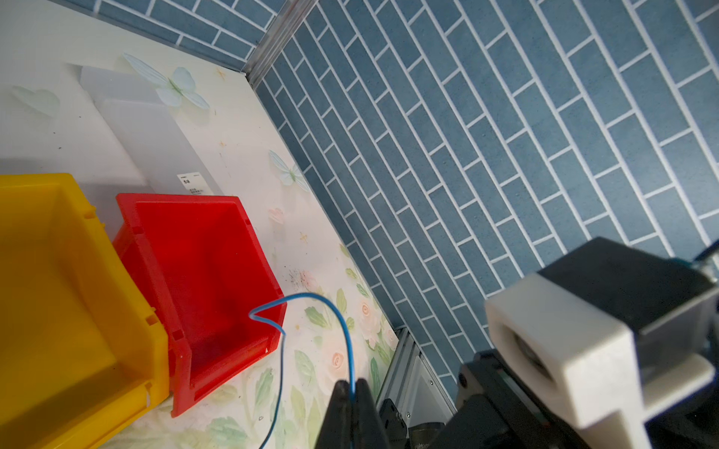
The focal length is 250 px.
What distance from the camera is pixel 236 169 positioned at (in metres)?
0.438

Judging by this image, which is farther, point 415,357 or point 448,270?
point 415,357

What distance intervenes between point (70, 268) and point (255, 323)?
0.556 ft

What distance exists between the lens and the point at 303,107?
60.1 cm

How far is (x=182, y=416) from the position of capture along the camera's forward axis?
0.239 meters

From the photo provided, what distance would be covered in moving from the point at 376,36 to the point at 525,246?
19.15 inches

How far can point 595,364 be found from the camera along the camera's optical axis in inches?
2.53

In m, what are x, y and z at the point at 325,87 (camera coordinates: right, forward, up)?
(-0.058, 0.565, 0.322)

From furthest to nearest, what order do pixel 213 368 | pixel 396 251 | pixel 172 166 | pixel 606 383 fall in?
pixel 396 251, pixel 172 166, pixel 213 368, pixel 606 383

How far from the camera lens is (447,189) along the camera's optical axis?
20.56 inches

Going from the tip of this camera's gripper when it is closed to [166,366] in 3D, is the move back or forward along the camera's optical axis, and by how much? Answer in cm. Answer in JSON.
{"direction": "forward", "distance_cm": 10.3}

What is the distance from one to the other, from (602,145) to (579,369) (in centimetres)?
51.8

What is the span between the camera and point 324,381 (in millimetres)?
384

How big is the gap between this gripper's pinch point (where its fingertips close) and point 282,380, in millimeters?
284

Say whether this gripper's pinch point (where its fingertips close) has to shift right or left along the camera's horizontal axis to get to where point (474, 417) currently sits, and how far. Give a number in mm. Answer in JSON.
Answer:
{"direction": "right", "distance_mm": 59}

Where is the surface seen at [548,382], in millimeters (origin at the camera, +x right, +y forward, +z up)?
(56, 72, -38)

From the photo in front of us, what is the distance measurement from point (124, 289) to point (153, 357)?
52 millimetres

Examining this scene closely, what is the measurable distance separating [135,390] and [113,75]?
362mm

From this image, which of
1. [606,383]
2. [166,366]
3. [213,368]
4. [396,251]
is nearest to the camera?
[606,383]

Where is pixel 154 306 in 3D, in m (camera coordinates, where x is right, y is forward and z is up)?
(-0.156, 0.200, -0.049)

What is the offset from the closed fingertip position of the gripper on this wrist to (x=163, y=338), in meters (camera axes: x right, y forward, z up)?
(-0.142, 0.094, -0.018)

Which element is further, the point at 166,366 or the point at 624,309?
the point at 166,366

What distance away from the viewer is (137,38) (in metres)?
0.392

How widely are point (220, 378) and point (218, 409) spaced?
4.5 centimetres

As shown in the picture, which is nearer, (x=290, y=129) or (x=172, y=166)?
(x=172, y=166)

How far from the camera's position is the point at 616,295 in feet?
0.235

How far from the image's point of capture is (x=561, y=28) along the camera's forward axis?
0.390m
